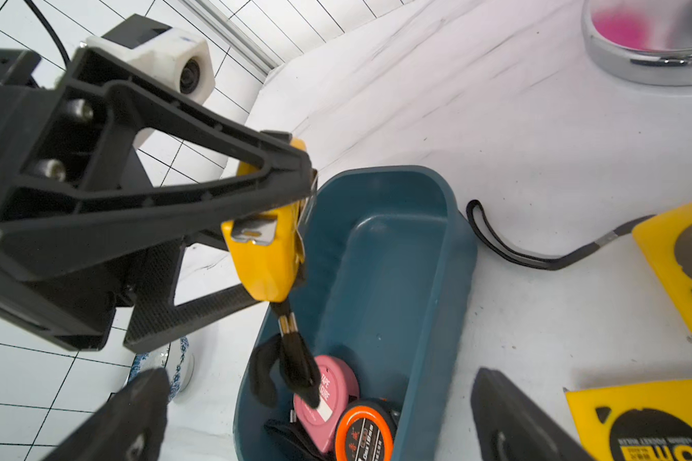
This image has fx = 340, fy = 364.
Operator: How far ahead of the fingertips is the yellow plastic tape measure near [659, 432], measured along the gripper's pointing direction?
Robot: 31 millimetres
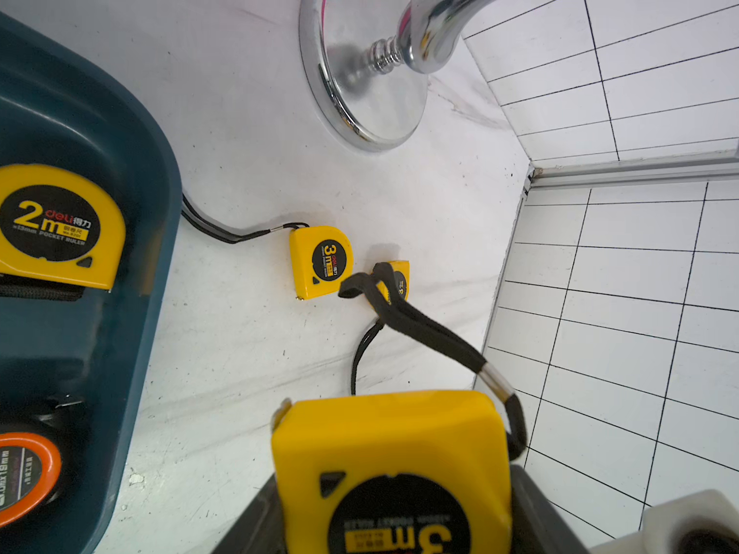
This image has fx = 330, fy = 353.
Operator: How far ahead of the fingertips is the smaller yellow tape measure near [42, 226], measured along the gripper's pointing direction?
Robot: 96 millimetres
